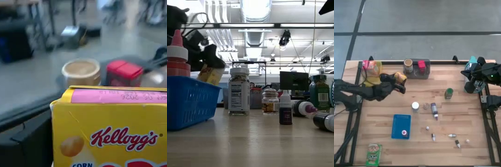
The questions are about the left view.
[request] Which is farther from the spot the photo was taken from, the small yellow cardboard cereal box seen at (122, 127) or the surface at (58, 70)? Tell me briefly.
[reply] The surface at (58, 70).
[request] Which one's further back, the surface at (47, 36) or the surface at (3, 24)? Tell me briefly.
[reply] The surface at (47, 36), I'd say.
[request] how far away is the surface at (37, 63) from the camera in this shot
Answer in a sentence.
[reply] It's about 248 centimeters away.
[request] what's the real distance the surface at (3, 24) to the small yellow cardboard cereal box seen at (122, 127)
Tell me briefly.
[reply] Somewhere around 270 centimeters.
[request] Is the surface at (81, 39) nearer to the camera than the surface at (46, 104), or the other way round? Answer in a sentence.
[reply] That's the surface at (46, 104).
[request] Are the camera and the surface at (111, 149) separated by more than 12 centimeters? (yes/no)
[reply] no
